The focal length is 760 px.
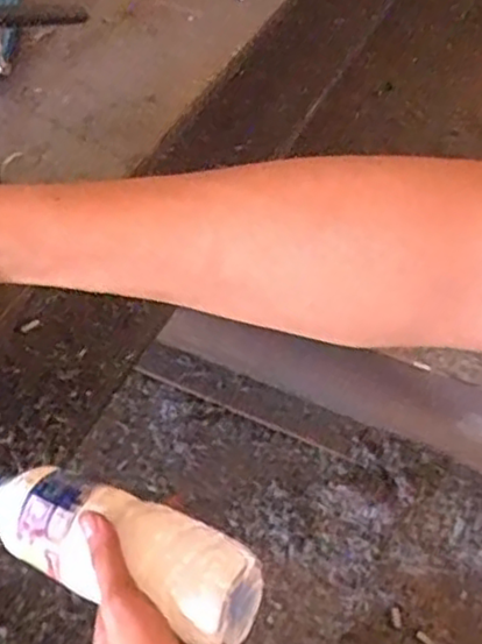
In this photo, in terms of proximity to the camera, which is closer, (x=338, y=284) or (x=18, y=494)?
(x=338, y=284)

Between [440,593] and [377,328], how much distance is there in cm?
115.7

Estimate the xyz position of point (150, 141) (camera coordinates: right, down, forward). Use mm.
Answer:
(-117, -235, 967)

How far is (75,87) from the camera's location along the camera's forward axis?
993 millimetres

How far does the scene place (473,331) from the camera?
0.341 meters

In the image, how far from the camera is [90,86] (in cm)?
99.5

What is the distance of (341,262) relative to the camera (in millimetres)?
324

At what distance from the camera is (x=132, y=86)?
3.265ft

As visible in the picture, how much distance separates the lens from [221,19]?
3.561 ft

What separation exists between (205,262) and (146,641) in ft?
0.771

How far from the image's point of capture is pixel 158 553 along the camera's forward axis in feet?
1.605

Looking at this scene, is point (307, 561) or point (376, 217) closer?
point (376, 217)

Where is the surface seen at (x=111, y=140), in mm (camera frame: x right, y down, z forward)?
(-167, -235, 957)

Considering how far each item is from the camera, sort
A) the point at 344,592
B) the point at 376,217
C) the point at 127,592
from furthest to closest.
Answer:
the point at 344,592 → the point at 127,592 → the point at 376,217

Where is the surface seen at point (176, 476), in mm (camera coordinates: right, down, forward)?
(-125, 288, 1488)

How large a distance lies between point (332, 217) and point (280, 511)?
3.894 feet

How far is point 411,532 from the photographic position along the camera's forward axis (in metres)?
1.426

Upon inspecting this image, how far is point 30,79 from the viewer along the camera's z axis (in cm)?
99.9

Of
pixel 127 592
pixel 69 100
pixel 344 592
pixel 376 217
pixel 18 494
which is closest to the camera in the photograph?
pixel 376 217

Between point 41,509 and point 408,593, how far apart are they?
1.009m

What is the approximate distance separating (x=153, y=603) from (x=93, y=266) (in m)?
0.230

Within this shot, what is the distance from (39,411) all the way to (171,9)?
0.629 meters

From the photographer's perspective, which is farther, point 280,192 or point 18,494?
point 18,494
